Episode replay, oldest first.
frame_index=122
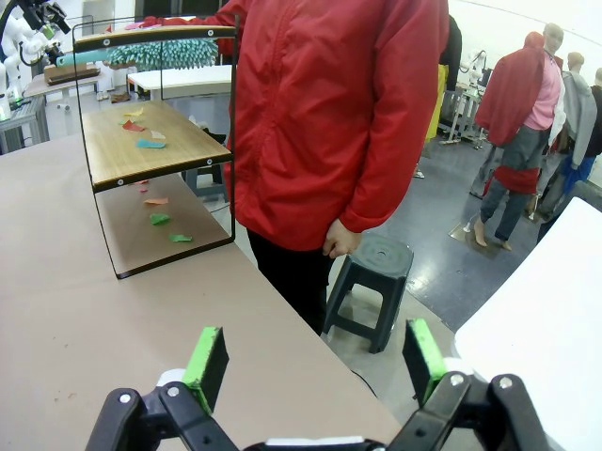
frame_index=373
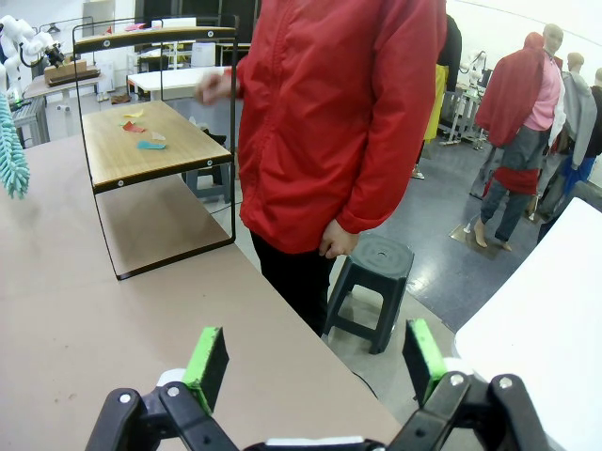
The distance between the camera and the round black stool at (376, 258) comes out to 1308mm.
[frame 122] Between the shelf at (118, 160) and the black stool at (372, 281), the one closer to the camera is the shelf.
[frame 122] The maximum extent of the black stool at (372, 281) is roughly 424mm.
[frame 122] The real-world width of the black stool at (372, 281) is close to 273mm.
